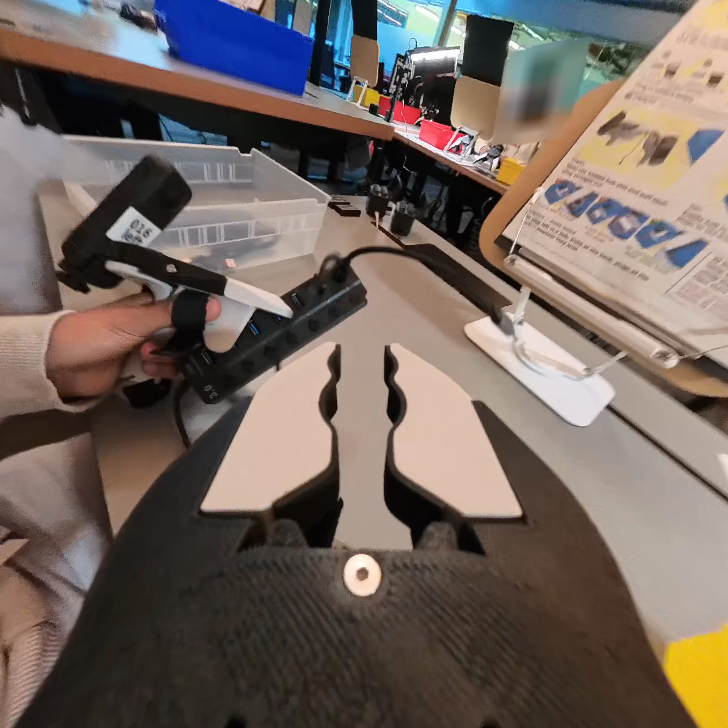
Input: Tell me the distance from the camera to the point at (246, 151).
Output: Roughly 71.6 cm.
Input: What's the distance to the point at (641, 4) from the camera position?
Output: Roughly 399.9 cm.
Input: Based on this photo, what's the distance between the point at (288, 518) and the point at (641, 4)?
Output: Roughly 715.9 cm.
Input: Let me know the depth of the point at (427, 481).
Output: Roughly 7.1 cm.
